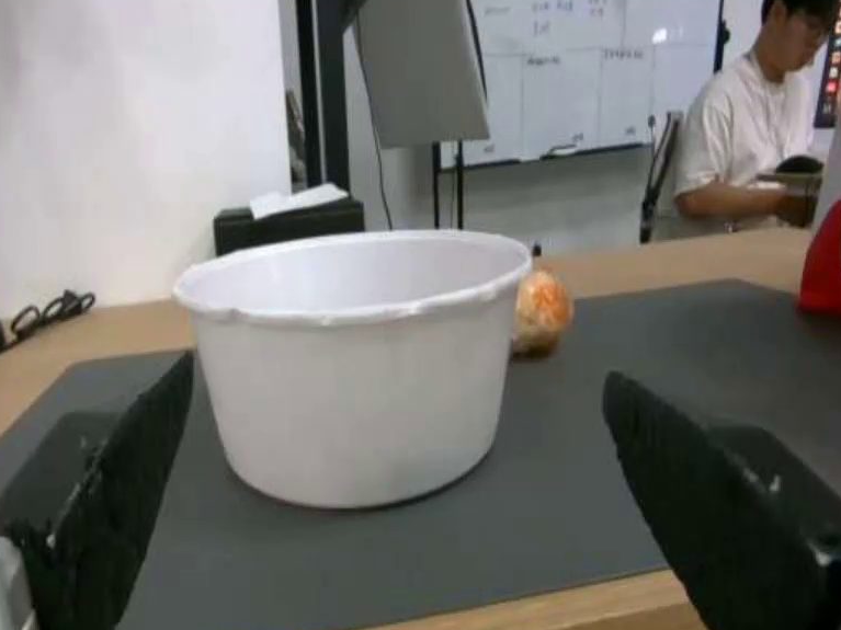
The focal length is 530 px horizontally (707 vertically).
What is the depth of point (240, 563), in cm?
27.7
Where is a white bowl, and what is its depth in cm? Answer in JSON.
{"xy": [353, 351], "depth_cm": 25.9}
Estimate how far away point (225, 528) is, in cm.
30.3
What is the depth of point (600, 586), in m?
0.25
